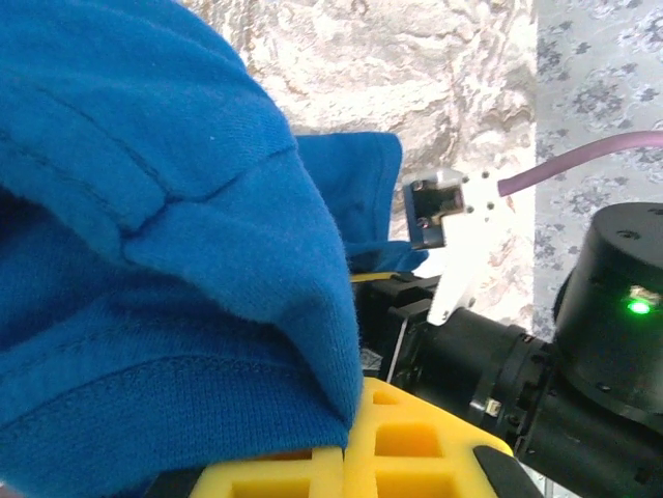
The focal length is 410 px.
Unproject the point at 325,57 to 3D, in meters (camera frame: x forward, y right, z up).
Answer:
(0.272, -0.007, 0.129)

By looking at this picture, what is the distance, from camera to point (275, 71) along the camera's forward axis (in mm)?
253

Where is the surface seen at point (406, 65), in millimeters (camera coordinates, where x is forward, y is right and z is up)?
(314, 54, 142)

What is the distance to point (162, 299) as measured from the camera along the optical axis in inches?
2.59

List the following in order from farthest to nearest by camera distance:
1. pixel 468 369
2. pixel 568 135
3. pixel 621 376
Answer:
pixel 568 135
pixel 468 369
pixel 621 376

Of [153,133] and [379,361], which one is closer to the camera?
[153,133]

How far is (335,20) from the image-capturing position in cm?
27.1

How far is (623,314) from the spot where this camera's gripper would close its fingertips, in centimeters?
9.8

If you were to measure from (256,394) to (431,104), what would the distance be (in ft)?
1.052

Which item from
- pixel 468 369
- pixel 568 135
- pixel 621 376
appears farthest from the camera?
pixel 568 135

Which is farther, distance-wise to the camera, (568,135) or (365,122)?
(568,135)

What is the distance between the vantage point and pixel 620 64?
1.369 ft

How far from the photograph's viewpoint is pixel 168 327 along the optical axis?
0.215 ft

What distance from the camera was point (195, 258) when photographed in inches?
2.45

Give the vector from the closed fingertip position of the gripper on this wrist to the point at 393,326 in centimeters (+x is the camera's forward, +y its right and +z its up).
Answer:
(9.0, 2.4, 0.1)

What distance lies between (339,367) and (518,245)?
432 mm

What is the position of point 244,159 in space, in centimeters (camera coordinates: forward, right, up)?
(7.2, -1.6, 1.6)

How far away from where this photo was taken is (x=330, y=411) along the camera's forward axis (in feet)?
0.221

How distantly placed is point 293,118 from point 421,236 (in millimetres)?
123

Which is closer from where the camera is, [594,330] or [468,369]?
[594,330]

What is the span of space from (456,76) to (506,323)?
27.2 centimetres

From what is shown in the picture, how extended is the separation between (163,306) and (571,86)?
1.736 feet

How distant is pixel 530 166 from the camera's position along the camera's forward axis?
1.437 ft

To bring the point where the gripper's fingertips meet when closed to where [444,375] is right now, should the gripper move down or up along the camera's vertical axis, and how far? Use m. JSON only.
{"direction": "down", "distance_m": 0.023}

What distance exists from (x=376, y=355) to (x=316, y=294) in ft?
0.438

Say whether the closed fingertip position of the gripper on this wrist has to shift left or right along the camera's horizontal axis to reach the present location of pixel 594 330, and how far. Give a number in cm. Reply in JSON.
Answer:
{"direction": "right", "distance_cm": 8.7}

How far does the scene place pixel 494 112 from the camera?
386 mm
